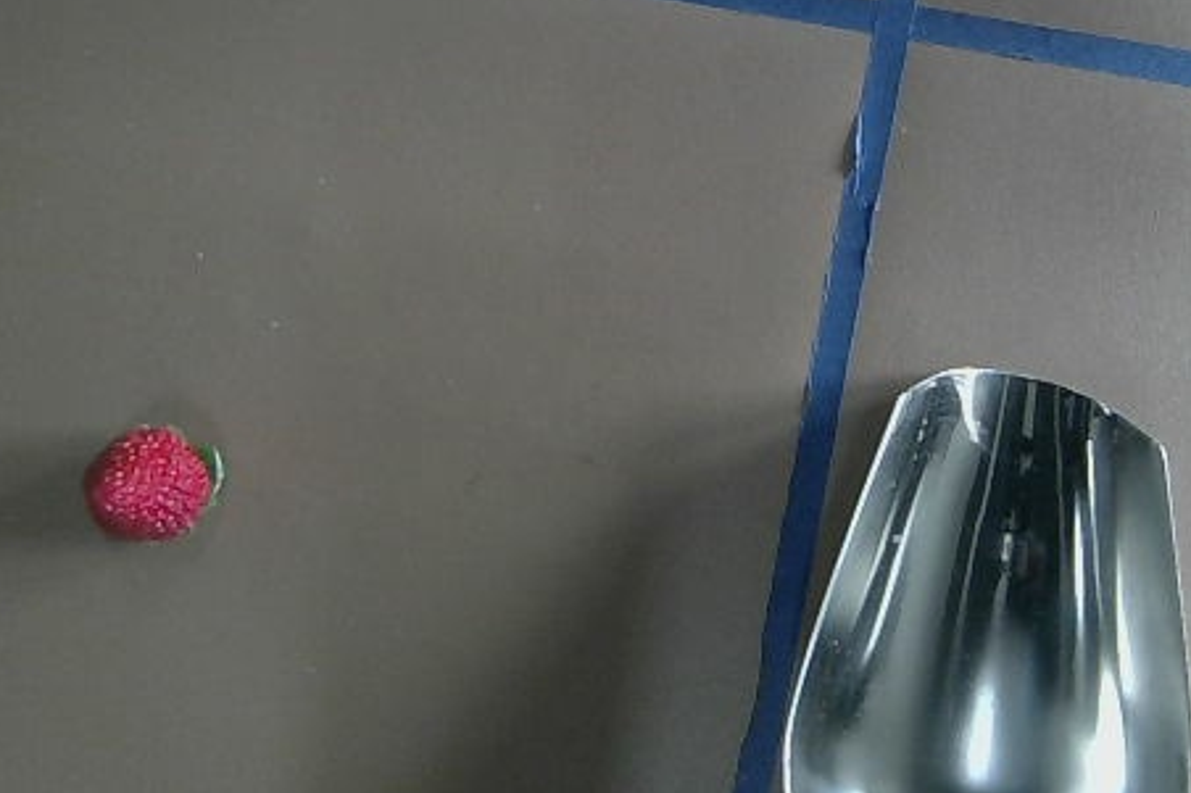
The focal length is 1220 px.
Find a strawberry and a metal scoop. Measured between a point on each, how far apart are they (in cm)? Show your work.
Strawberry: pixel (151, 486), depth ~ 32.4 cm
Metal scoop: pixel (986, 736), depth ~ 30.9 cm
Gap across the image ~ 22.7 cm
Depth gap = 32.4 - 30.9 = 1.5 cm
Distance = sqrt(gap across the image**2 + depth gap**2) = sqrt(22.7**2 + 1.5**2) = 22.7 cm
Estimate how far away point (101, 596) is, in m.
0.349
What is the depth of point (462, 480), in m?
0.345
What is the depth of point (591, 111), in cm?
34.9
